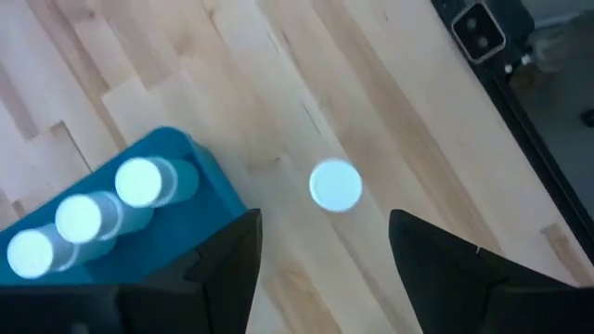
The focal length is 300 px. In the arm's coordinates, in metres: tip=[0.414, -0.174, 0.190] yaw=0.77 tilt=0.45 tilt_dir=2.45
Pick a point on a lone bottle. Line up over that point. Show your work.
Lone bottle: pixel (335, 186)
Where the gripper would land: (321, 208)
Gap right in the picture ≈ 0.010 m
Gap up in the picture ≈ 0.017 m
Picture right, in the arm's axes = (cos(yaw), sin(yaw)) = (cos(0.77), sin(0.77)) = (0.718, 0.696)
Picture up, in the arm's axes = (-sin(yaw), cos(yaw)) = (-0.696, 0.718)
Move = gap right × picture right + gap up × picture up = 0.010 × (0.718, 0.696) + 0.017 × (-0.696, 0.718) = (-0.005, 0.019) m
Goal = tip + move = (0.414, -0.174) + (-0.005, 0.019) = (0.409, -0.155) m
Distance to move = √((-0.005)² + 0.019²) = 0.01965 m
Lined up to begin with (within 0.02 m)? 0.01965 < 0.02, so yes
